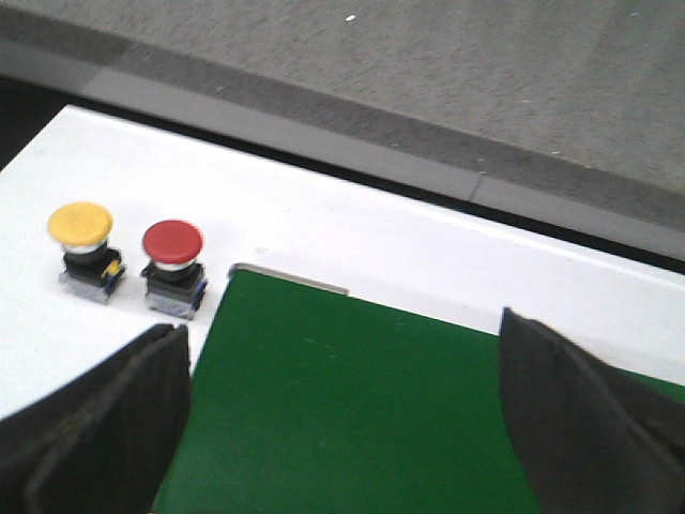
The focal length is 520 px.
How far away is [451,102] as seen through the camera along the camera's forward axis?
19.10 inches

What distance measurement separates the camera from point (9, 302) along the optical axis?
0.372 metres

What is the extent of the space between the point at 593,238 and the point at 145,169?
44.2 centimetres

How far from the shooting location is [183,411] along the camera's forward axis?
0.351 feet

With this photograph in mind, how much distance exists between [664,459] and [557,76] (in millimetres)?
566

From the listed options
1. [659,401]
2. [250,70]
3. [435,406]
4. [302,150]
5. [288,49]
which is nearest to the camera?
[659,401]

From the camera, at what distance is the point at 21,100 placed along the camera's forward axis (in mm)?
533

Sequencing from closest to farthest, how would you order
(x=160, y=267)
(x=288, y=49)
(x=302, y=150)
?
(x=160, y=267) < (x=288, y=49) < (x=302, y=150)

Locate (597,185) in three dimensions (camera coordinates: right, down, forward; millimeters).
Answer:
(228, -43, 474)

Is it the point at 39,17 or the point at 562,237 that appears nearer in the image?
the point at 39,17

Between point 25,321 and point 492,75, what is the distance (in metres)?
0.465

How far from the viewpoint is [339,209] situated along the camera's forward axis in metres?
0.499

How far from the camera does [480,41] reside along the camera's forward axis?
584 millimetres

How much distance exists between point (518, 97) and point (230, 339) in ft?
1.208

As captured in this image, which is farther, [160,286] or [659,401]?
[160,286]

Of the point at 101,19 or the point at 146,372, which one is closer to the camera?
the point at 146,372

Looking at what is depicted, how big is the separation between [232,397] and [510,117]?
0.353 meters

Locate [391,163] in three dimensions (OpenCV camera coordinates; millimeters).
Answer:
(47, -68, 510)

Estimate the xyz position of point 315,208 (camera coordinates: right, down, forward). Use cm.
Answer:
(-2.7, -2.4, 49.3)

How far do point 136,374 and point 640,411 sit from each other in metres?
0.076

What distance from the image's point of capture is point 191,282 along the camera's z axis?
0.367 meters

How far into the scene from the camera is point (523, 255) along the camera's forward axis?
508mm

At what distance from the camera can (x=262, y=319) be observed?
0.326 meters
